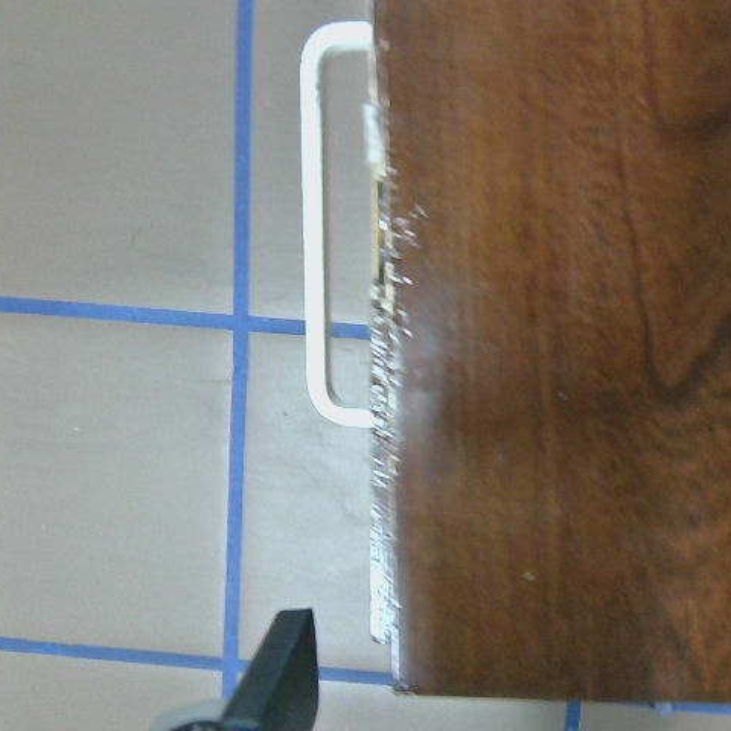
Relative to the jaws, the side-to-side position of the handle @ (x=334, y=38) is 2.8 inches left.
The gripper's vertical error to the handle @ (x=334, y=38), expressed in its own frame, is 7.0 inches up.
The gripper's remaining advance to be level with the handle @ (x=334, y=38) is 6.0 inches.
